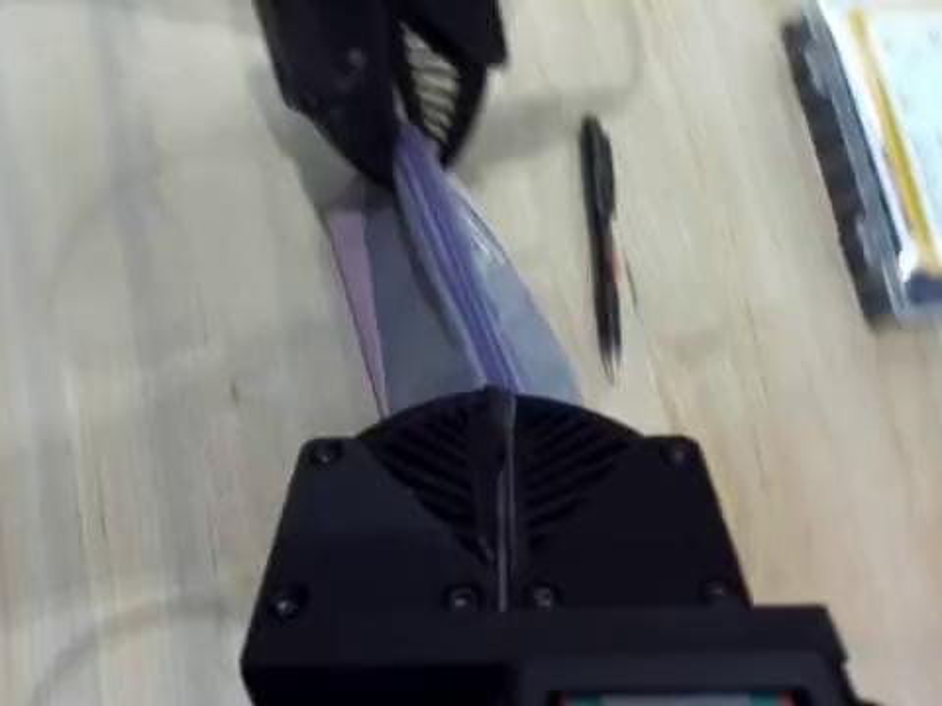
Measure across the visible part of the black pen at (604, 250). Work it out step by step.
Actual span ≈ 14.4 cm
Opposite edges: (594, 118), (614, 378)
Span in pixels = sqrt((614 - 594)^2 + (378 - 118)^2) = 261 px
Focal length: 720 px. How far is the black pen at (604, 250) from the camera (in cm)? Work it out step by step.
Depth = focal length * actual span / span in pixels = 720 * 14.4 / 261 = 39.7 cm
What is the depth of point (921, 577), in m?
0.393
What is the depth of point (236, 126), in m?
0.363
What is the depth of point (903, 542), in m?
0.395
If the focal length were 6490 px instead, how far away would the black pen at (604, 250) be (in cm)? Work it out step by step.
Depth = focal length * actual span / span in pixels = 6490 * 14.4 / 261 = 358.1 cm
